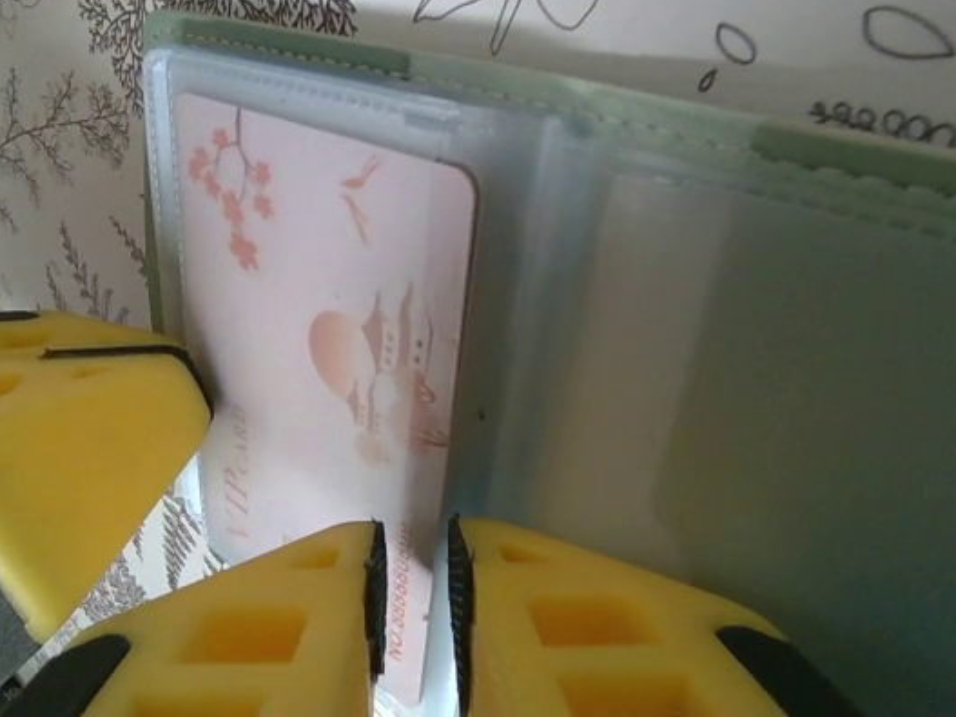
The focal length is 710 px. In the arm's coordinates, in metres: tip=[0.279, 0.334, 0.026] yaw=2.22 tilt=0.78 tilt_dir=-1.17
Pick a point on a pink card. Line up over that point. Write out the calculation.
Pink card: pixel (325, 240)
Spot straight below the gripper: (433, 540)
Gap right in the image ≈ -0.018 m
Gap up in the image ≈ 0.040 m
Image right, in the arm's axes = (cos(yaw), sin(yaw)) = (cos(2.22), sin(2.22)) = (-0.605, 0.797)
Image up, in the arm's axes = (-sin(yaw), cos(yaw)) = (-0.797, -0.605)
Move = gap right × image right + gap up × image up = -0.018 × (-0.605, 0.797) + 0.040 × (-0.797, -0.605) = (-0.021, -0.039) m
New position = tip + move = (0.279, 0.334) + (-0.021, -0.039) = (0.258, 0.295) m
Distance to move = √((-0.021)² + (-0.039)²) = 0.044 m
Lined up before moving (within 0.02 m)? 0.044 ≥ 0.02, so no
